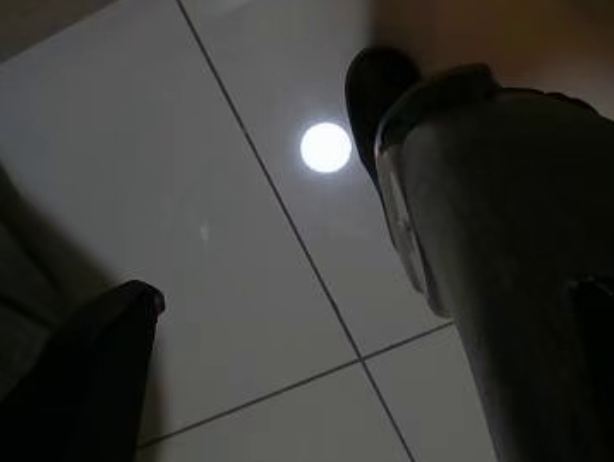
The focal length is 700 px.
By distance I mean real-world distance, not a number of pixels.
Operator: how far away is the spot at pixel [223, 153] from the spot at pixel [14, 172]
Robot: approx. 189 mm
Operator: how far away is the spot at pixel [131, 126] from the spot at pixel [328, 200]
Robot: approx. 187 mm
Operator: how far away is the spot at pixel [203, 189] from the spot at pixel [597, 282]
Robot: approx. 550 mm
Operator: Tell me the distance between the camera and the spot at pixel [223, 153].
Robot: approx. 619 mm
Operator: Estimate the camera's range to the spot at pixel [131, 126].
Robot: approx. 611 mm
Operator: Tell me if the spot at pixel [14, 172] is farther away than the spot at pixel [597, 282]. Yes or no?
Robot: yes
